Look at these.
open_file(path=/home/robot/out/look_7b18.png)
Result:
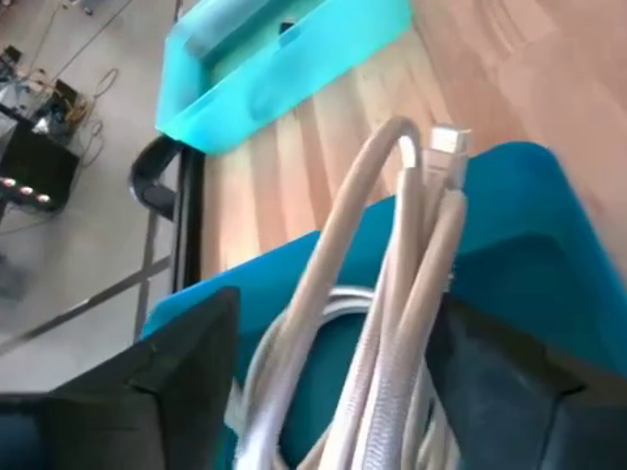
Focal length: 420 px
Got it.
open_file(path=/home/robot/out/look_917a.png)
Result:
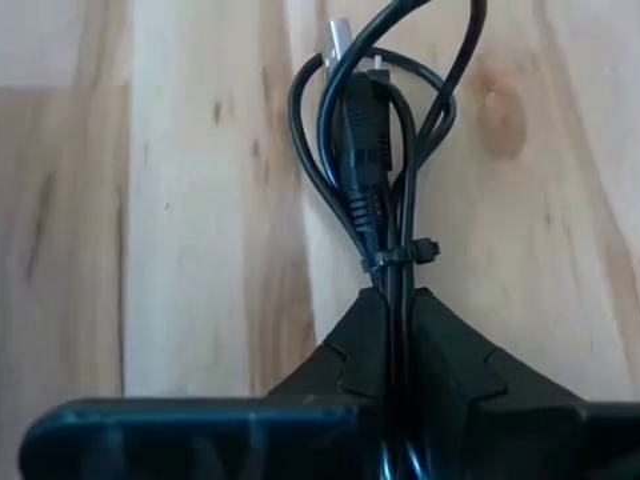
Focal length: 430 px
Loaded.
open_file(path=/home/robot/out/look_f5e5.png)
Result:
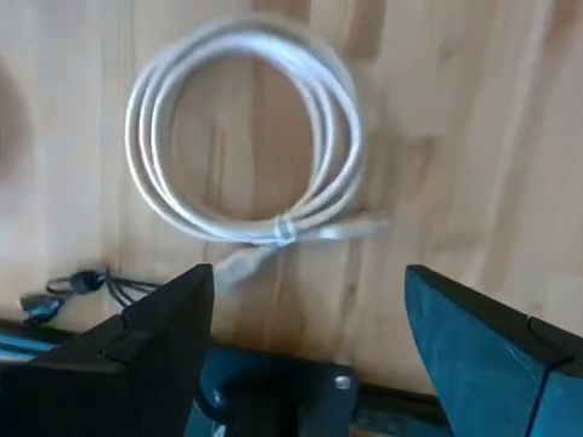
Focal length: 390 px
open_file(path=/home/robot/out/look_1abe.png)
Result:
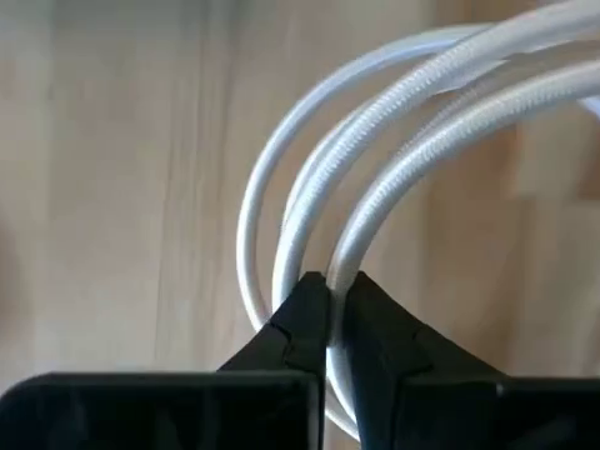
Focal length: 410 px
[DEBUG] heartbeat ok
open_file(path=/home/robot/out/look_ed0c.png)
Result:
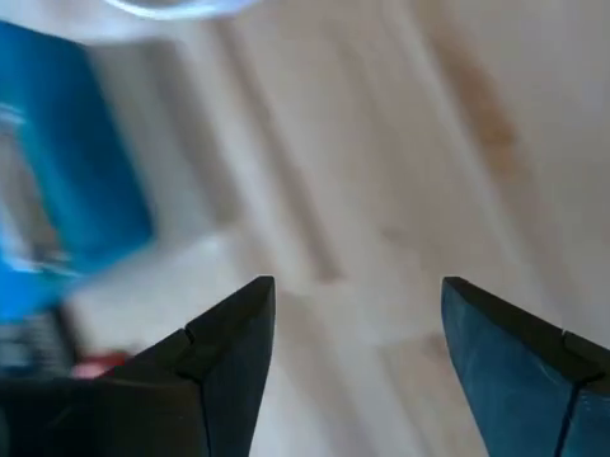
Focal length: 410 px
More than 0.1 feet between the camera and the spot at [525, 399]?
yes
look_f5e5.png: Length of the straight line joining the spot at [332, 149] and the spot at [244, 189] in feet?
about 0.2 feet
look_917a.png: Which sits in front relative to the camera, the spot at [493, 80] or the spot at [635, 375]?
the spot at [635, 375]
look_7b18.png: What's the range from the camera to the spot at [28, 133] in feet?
about 9.5 feet
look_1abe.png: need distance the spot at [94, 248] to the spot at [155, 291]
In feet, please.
about 0.1 feet
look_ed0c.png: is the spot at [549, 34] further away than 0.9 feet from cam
no
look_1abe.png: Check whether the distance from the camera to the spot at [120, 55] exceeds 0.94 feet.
no
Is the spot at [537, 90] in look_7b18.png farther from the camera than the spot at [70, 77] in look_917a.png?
yes
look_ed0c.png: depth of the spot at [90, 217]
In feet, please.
about 1.0 feet
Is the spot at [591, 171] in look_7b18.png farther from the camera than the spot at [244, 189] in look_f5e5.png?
no
